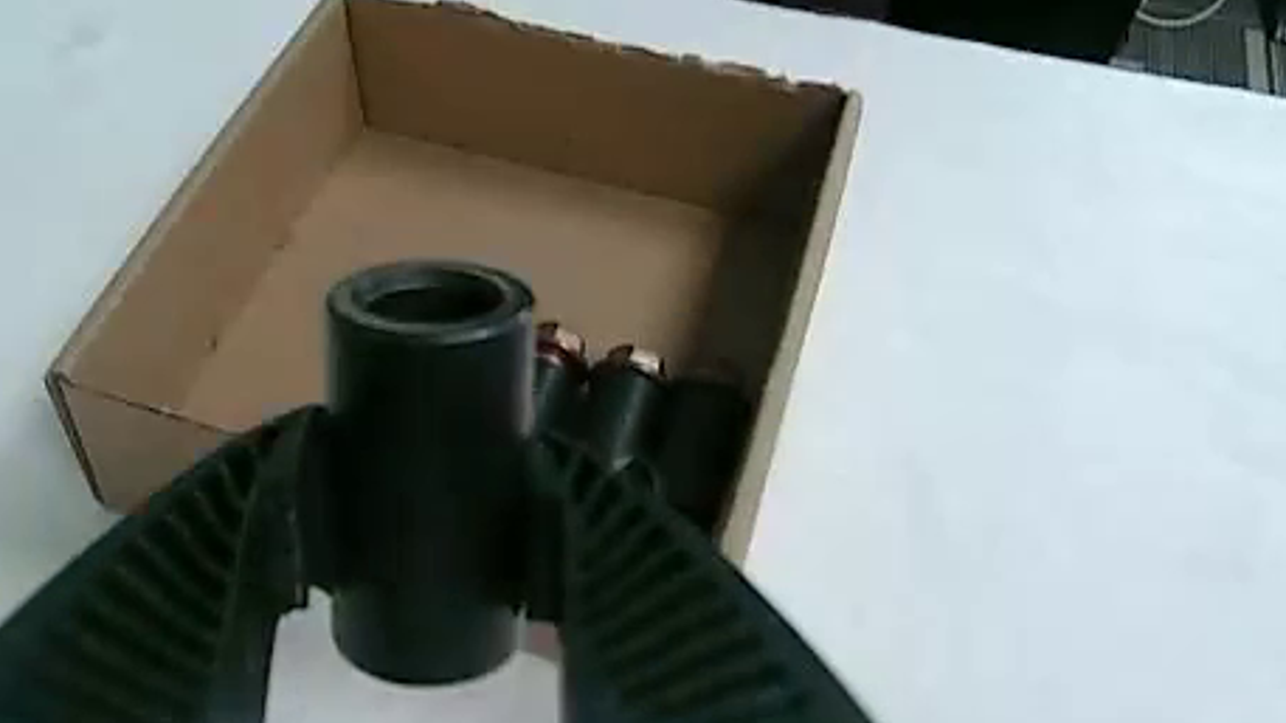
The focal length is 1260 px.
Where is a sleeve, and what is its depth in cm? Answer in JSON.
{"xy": [429, 409], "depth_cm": 12.3}
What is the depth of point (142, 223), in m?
0.378
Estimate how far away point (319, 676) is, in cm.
28.3
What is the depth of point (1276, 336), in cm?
33.8
